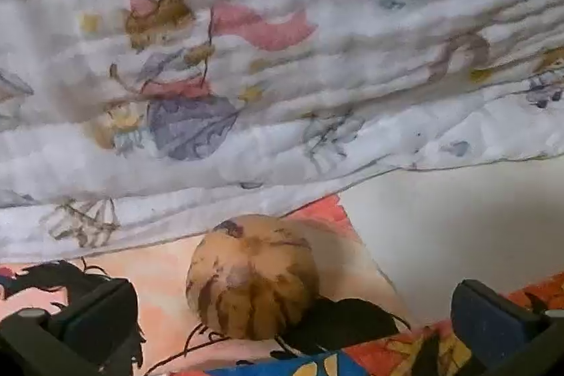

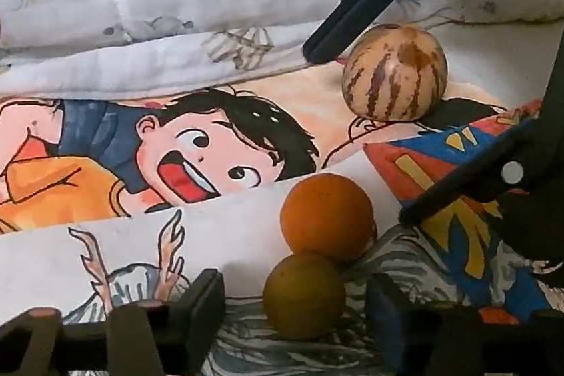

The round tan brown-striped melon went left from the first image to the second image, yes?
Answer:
no
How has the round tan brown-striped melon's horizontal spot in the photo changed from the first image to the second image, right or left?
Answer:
right
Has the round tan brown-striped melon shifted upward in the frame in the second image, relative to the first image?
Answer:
yes
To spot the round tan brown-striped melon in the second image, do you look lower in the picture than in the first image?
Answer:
no
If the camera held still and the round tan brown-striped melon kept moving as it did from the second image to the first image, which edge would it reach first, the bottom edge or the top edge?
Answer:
the bottom edge
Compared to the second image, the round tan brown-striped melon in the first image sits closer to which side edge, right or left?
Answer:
left
